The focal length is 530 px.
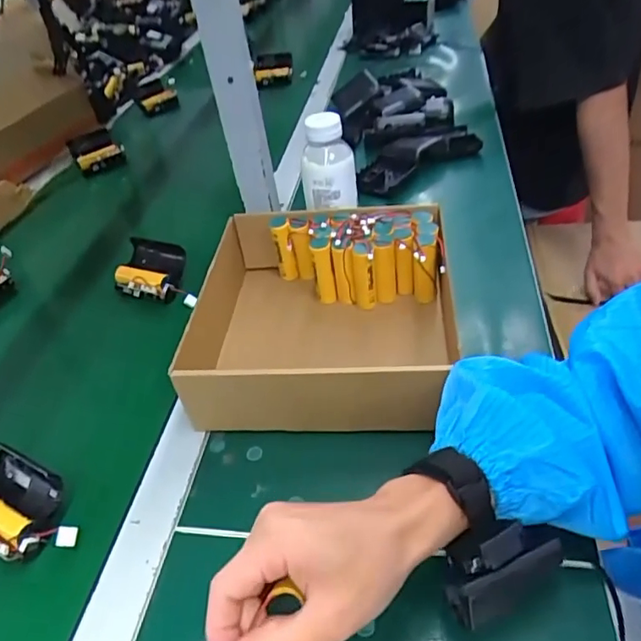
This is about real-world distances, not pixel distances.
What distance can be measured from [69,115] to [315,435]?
0.933 meters

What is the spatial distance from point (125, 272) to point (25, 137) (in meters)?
0.604

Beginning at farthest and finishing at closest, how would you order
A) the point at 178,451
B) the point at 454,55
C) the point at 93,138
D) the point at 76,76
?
the point at 454,55
the point at 76,76
the point at 93,138
the point at 178,451

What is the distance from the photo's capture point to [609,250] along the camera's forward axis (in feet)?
3.062

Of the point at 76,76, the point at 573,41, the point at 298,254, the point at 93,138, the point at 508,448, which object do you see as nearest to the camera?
the point at 508,448

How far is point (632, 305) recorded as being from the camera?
367mm

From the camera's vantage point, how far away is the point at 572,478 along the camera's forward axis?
31.0 centimetres

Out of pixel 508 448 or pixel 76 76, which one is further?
pixel 76 76

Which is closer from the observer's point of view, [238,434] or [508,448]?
[508,448]

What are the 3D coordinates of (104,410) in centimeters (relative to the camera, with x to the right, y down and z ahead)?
(-37.7, 15.7, 93.3)

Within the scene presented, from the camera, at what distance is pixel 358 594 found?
0.264 metres

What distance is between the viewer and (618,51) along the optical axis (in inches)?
32.46

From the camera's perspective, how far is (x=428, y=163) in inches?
30.11

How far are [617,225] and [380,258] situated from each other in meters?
0.646

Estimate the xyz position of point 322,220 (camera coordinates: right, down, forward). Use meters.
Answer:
(0.002, -0.105, 0.558)

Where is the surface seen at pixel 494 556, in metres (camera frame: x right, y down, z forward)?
(0.095, 0.130, 0.294)

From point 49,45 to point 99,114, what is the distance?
18.0 centimetres

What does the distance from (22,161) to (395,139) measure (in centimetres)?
74.2

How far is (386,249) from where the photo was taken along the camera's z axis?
51.2cm

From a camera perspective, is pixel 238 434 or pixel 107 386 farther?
pixel 107 386

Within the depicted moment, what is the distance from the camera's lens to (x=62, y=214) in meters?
0.932

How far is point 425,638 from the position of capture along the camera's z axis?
332mm

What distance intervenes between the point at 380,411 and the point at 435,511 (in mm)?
134
